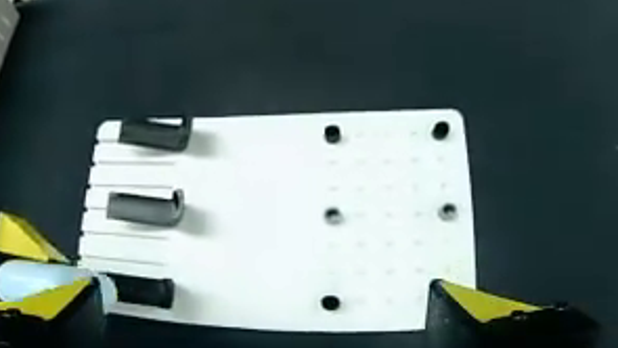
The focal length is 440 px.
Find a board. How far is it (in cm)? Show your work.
Location: (300, 216)
Edges: (273, 115), (279, 329)
Apparent span = √((279 - 273)² + (329 - 115)²) = 214 px
Real span ≈ 15.8 cm
Distance from the camera = focal length × real span / apparent span = 440 × 15.8 / 214 = 32.5 cm
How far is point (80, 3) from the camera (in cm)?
45.6
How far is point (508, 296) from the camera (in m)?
0.257
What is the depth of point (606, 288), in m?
0.239
